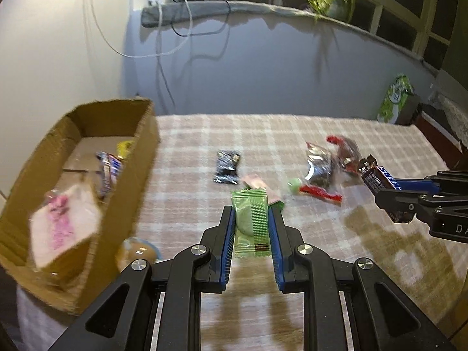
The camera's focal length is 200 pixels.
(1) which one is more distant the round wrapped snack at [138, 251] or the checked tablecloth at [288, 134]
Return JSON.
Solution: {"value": "checked tablecloth"}
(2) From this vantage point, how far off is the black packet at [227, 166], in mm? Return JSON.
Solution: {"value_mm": 237}
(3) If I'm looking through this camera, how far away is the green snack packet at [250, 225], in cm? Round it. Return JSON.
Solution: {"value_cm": 12}
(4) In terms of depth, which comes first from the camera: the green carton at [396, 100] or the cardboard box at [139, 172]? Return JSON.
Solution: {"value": "cardboard box"}
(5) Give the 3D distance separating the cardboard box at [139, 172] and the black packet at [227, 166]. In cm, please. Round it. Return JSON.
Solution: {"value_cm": 10}
